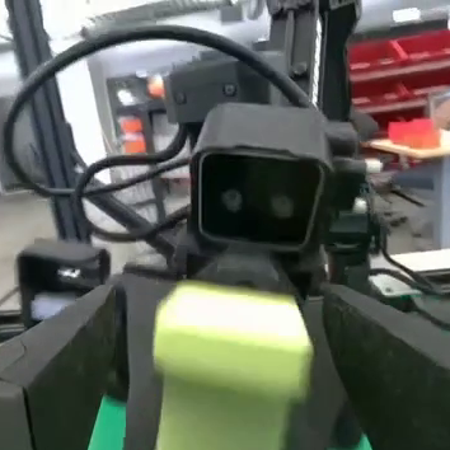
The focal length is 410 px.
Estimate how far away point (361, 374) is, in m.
0.09
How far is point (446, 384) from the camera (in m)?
0.06
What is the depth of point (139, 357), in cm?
12.6
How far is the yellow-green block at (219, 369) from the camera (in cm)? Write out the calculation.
True size ≈ 3.1 cm
Endpoints: (158, 369), (309, 369)
Apparent size = 309 - 158 = 151 px
Depth = focal length * true size / apparent size = 410 * 3.1 / 151 = 8.4 cm
